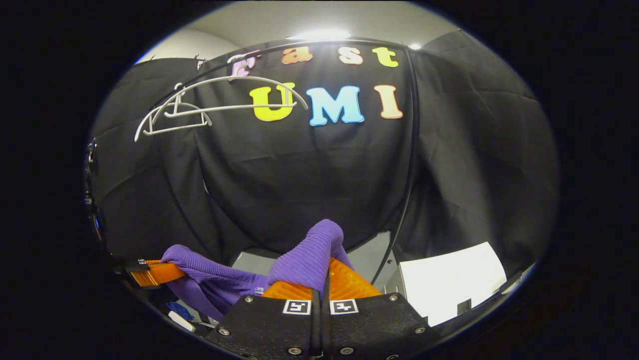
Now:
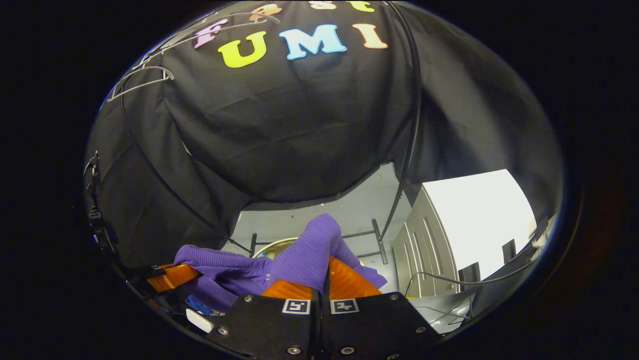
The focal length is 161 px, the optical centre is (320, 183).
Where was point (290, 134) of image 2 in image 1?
[301, 199]
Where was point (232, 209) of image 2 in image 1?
[235, 248]
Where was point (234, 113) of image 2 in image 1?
[255, 169]
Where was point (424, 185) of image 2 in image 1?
[401, 264]
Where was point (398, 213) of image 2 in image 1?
[382, 277]
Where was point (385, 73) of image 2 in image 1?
[395, 148]
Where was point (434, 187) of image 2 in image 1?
[410, 266]
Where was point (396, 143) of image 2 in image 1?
[394, 215]
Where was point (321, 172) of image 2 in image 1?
hidden
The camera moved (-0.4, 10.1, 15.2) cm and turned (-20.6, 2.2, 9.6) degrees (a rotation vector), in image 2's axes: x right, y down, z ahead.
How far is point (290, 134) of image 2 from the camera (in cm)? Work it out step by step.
Same point in image 1: (301, 199)
Lens distortion: too large to triangulate
Depth ≈ 98.7 cm
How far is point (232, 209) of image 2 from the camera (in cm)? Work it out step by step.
Same point in image 1: (235, 248)
Lens distortion: too large to triangulate
Depth ≈ 120.1 cm
